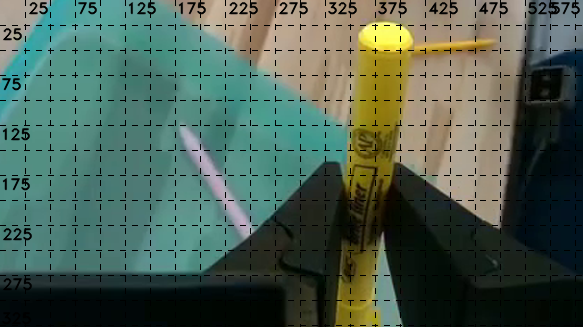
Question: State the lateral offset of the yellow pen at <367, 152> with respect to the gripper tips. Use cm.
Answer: left 0.2

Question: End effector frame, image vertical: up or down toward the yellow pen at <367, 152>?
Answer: up

